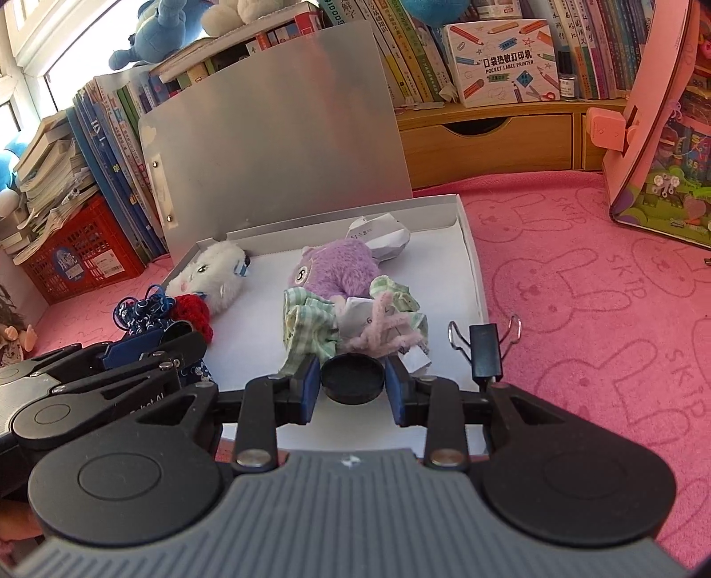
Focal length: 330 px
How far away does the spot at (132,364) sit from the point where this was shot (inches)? 5.3 inches
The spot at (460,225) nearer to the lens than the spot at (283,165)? Yes
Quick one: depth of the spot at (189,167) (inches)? 13.7 inches
